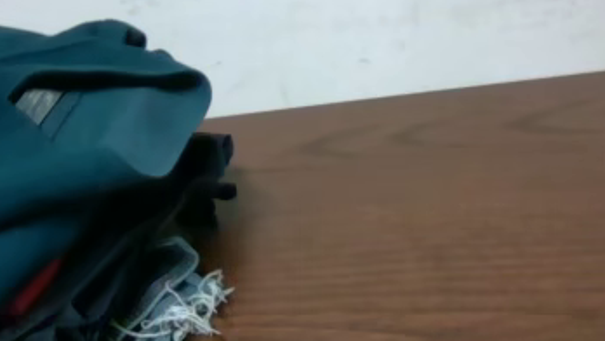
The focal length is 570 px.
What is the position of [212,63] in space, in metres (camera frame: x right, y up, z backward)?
(-0.091, 0.111, -0.602)

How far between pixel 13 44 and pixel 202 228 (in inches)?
6.98

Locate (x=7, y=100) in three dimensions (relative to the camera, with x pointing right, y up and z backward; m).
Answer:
(-0.138, 0.033, -0.280)

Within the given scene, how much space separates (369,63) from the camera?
23.35 inches

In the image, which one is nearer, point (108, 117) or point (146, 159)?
point (146, 159)

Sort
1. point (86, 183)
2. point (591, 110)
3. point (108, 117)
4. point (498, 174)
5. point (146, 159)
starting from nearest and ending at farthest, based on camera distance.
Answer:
point (86, 183) < point (146, 159) < point (108, 117) < point (498, 174) < point (591, 110)

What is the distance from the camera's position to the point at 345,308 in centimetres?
34.3

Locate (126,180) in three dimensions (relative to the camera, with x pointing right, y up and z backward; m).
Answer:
(-0.076, -0.004, -0.255)

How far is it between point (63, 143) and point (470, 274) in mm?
243

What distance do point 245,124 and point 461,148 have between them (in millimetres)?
230

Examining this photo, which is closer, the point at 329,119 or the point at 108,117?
the point at 108,117

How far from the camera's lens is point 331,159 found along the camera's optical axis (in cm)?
50.9

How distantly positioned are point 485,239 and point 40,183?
0.27m

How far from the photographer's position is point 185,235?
42.5cm

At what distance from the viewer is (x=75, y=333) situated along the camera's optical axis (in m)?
0.26

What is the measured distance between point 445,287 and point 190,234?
198 millimetres

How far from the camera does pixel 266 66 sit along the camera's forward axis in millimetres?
601

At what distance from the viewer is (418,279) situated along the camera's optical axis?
1.160ft

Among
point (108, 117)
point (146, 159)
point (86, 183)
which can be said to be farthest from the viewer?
point (108, 117)

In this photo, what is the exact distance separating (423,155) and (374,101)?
132mm

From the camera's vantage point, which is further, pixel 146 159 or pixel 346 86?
pixel 346 86

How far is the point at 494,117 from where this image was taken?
527 mm

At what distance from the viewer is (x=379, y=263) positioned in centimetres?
37.3
